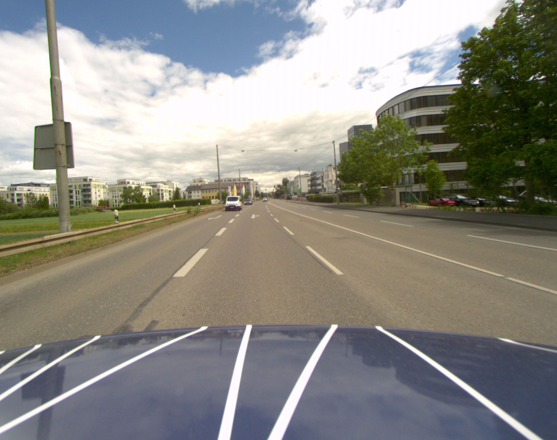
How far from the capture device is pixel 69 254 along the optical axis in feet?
21.6

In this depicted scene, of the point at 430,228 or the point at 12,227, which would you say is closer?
the point at 430,228

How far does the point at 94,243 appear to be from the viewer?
26.5 feet

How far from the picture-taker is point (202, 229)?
1380 cm

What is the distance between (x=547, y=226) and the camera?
11436 millimetres

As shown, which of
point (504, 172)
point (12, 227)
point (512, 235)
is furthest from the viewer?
point (12, 227)

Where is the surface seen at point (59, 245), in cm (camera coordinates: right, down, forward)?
(-655, 77, 689)

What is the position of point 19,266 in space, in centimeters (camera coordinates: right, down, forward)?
(-598, 108, 526)

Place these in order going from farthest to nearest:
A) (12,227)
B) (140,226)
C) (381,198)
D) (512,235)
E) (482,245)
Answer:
(12,227) → (381,198) → (140,226) → (512,235) → (482,245)

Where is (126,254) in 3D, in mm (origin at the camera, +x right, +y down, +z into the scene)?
(-4942, 1116, 7730)

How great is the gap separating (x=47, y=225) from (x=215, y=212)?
34.5 m

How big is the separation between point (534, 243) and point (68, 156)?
589 inches

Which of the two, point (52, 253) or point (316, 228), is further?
point (316, 228)

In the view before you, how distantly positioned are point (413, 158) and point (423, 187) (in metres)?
26.1

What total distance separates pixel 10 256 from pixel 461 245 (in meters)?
12.5

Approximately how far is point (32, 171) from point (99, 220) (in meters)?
42.5

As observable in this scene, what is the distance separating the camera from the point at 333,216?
20647mm

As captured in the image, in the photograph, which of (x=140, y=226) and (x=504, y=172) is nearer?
(x=140, y=226)

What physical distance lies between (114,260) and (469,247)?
10666mm

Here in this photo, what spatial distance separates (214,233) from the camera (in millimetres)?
12184

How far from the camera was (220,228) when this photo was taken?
47.7 ft

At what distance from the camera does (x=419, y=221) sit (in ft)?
51.9

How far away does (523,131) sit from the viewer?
1595 centimetres
